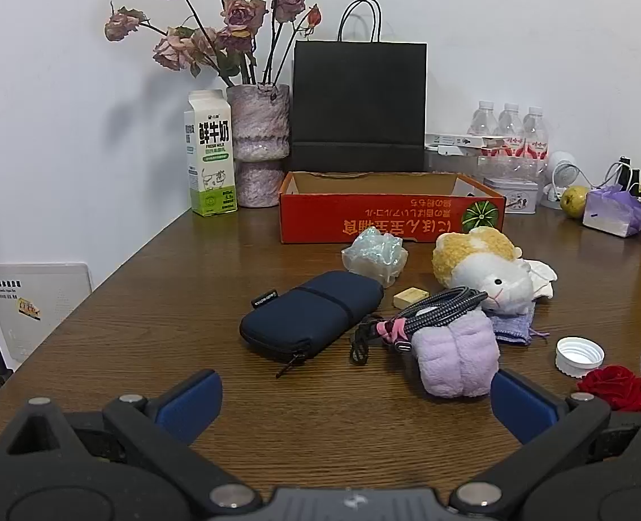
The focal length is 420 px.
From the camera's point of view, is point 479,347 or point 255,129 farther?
point 255,129

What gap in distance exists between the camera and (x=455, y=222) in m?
0.578

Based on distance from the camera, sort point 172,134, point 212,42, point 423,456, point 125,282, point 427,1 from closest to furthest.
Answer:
point 423,456
point 125,282
point 212,42
point 427,1
point 172,134

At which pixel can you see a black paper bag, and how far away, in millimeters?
[359, 107], 751 millimeters

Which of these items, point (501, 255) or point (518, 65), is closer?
point (501, 255)

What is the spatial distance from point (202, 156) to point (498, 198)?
19.94 inches

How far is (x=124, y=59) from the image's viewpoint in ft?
2.684

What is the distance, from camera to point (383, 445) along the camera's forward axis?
0.757 feet

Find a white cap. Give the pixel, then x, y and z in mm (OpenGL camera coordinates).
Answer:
(580, 357), at (199, -75, -275)

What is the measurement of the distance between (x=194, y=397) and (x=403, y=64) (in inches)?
29.37

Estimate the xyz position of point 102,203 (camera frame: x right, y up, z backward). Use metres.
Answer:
(-0.539, 0.139, -0.932)

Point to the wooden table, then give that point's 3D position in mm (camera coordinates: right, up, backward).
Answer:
(133,299), at (-204, -41, -427)

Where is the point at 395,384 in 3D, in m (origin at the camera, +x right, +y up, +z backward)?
(0.052, -0.088, -0.286)

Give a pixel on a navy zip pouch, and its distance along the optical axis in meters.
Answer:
(311, 313), 0.337 meters

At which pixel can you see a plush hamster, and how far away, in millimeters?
(489,268), 369 millimeters

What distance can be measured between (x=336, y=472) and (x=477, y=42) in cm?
89.7

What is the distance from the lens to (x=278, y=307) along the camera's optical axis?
0.346 metres

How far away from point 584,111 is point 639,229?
356mm

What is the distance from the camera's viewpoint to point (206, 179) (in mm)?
742

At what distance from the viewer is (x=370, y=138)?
0.767 metres

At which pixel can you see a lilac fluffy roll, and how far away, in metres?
(458,358), 0.251 metres

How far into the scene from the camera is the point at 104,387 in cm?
28.1

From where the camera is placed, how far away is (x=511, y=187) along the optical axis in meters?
0.765
